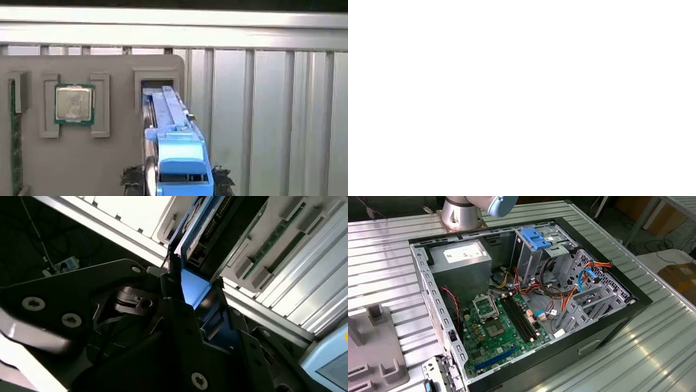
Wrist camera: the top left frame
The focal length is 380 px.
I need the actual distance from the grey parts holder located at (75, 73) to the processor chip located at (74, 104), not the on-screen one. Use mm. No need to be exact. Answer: 28 mm or so.
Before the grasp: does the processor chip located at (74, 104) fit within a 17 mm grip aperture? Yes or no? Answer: no
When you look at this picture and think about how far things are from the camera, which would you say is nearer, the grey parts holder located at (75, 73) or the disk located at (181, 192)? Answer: The disk, it seems.
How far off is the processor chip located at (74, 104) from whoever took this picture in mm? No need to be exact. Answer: The camera is 341 mm from the processor chip located at (74, 104).
